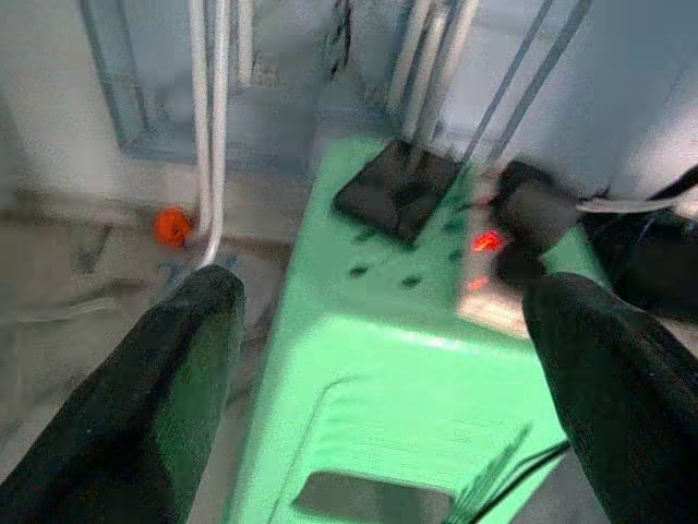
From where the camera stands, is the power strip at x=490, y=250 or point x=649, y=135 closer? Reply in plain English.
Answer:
Going with the power strip at x=490, y=250.
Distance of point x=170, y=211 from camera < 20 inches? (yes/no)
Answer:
No
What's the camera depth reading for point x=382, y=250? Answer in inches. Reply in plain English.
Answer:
It's roughly 13.6 inches from the lens.
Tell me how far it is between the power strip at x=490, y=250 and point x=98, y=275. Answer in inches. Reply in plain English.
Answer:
It's about 36.2 inches.
